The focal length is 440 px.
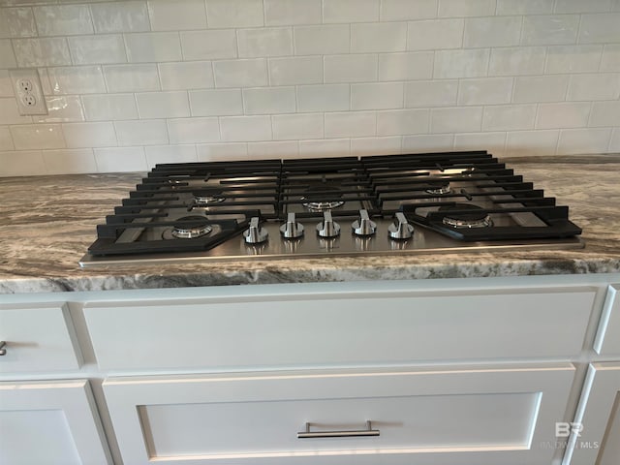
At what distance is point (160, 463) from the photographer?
945mm

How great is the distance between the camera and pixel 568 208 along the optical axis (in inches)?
33.7

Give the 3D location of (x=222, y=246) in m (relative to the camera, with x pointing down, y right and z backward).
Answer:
(0.03, -0.17, -0.83)

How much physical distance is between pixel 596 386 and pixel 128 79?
1337mm

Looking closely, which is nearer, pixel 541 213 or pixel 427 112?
pixel 541 213

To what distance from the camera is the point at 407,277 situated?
757mm

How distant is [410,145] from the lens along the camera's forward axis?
4.33ft

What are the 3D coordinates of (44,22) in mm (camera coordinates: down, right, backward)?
(-550, -697, -1157)

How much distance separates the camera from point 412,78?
1.24 metres

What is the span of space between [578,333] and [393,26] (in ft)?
2.84

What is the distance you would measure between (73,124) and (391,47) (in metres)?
0.93

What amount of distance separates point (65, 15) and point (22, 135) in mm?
368

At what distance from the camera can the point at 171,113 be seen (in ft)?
4.15

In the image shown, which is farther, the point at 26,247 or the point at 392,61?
the point at 392,61

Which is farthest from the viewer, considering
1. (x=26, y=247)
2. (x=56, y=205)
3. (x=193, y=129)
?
(x=193, y=129)

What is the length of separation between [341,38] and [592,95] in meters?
0.73

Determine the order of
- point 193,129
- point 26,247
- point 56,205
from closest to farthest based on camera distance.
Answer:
point 26,247
point 56,205
point 193,129

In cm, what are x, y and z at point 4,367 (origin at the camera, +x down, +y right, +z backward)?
(26, -58, -84)

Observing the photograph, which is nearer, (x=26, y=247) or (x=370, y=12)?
(x=26, y=247)

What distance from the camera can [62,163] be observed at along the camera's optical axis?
4.33 ft

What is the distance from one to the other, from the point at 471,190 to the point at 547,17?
53cm

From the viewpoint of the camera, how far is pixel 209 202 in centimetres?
102

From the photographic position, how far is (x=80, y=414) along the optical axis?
0.88 m
